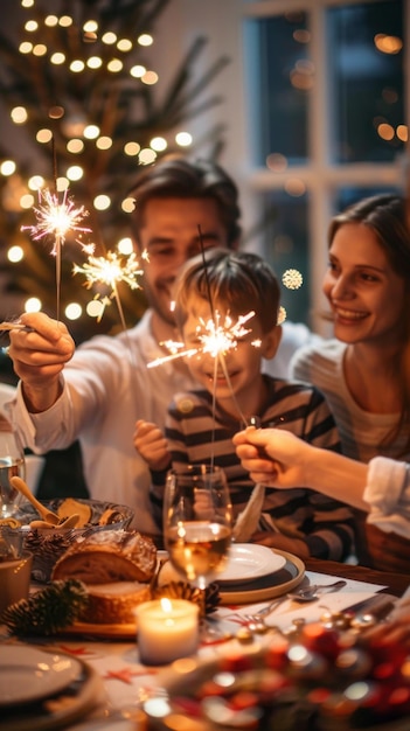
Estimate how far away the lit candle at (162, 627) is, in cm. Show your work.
Edge pixels: (165, 597), (165, 664)
Real size ≈ 7.6 cm
Apparent size = 664 - 597 = 67 px
Focal length ≈ 1080 px
Depth = focal length × real size / apparent size = 1080 × 7.6 / 67 = 122.5 cm
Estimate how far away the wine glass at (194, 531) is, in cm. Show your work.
Edge pixels: (203, 465), (203, 615)
Real size ≈ 18.1 cm
Apparent size = 615 - 465 = 150 px
Depth = focal length × real size / apparent size = 1080 × 18.1 / 150 = 130.3 cm
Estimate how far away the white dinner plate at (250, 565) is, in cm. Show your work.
Edge pixels: (224, 563), (286, 563)
Real size ≈ 8.7 cm
Apparent size = 286 - 224 = 62 px
Depth = focal length × real size / apparent size = 1080 × 8.7 / 62 = 151.5 cm
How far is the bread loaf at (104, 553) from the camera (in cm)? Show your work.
Edge pixels: (55, 564), (156, 560)
Real size ≈ 13.1 cm
Apparent size = √((156 - 55)² + (564 - 560)²) = 101 px
Depth = focal length × real size / apparent size = 1080 × 13.1 / 101 = 140.1 cm
